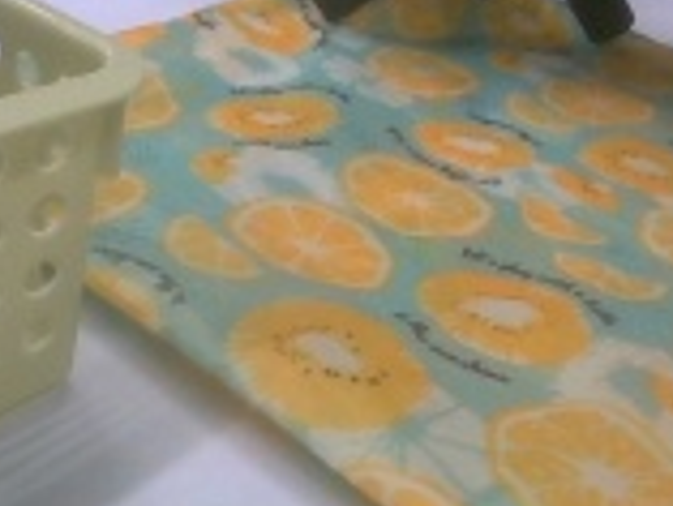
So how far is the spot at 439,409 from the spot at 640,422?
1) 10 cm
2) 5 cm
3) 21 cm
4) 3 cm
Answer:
2)
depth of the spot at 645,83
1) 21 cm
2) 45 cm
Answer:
2)
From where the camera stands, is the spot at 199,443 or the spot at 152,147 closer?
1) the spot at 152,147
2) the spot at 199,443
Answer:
2)
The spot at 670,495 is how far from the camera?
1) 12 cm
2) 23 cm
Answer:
2)
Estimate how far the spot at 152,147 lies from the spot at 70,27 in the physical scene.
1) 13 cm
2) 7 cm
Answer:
1)
